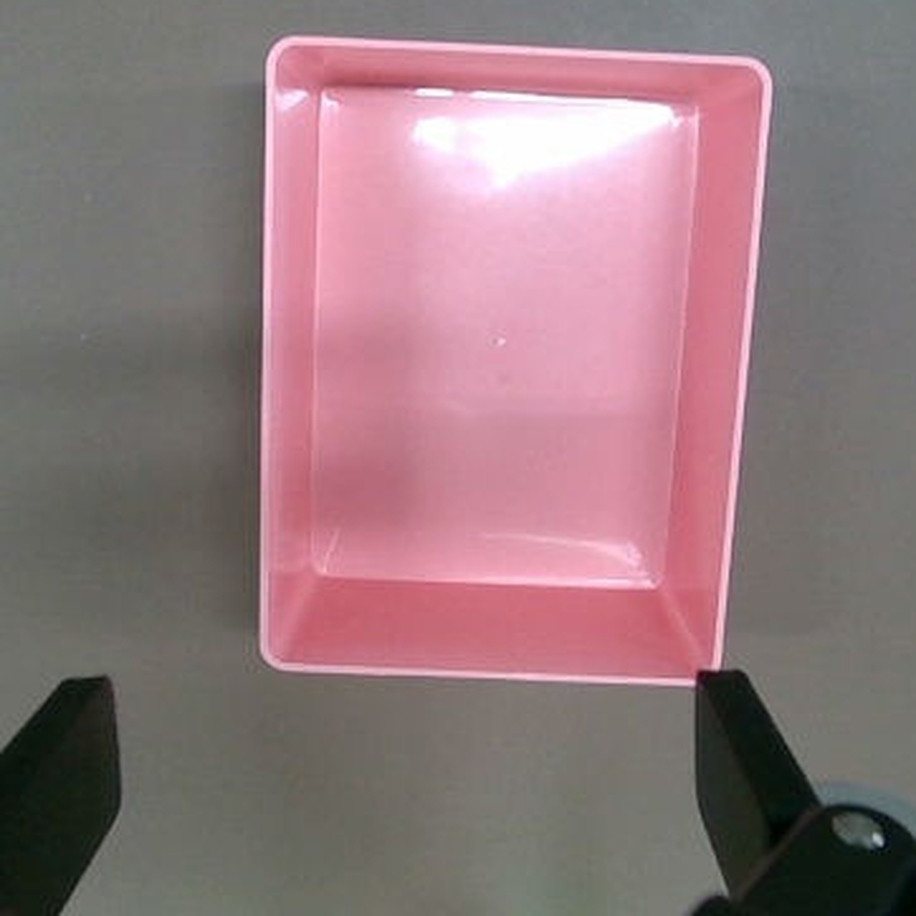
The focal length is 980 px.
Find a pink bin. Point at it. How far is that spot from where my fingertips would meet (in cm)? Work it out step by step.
Where the fingertips would meet: pixel (407, 689), depth ≈ 16.4 cm
Pink bin: pixel (512, 229), depth ≈ 57.3 cm
Forward = object depth − fingertip depth = 57.3 − 16.4 = 40.9 cm
Right of the fingertips ≈ 3.4 cm
Down from the fingertips ≈ -12.0 cm
Straight-line distance = √(forward² + right² + down²) = √(40.9² + 3.4² + (-12.0)²) = 42.8 cm
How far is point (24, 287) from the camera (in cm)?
57.6
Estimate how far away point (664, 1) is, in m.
0.549
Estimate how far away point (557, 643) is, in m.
0.539
